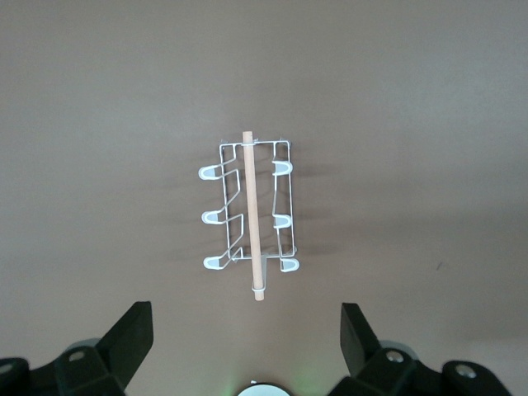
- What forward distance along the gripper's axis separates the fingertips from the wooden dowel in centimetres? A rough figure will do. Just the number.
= 29
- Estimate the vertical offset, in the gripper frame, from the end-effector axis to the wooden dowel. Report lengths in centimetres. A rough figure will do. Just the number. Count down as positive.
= -13
